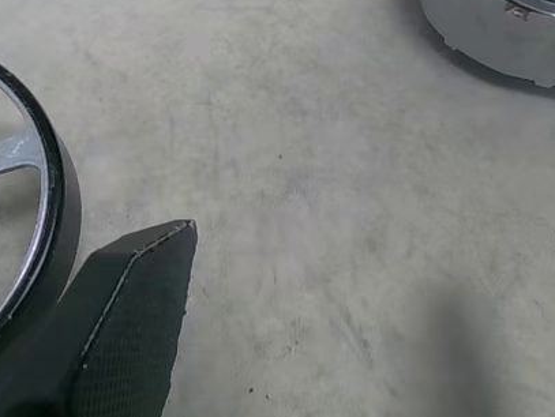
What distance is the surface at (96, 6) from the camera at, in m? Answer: about 0.167 m
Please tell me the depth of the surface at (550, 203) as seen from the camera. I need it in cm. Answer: about 12.3 cm
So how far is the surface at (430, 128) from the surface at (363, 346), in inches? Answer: about 2.5 in
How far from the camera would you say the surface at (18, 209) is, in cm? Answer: about 12.0 cm
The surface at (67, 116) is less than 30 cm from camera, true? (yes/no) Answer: yes
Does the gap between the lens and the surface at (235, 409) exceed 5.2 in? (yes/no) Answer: no
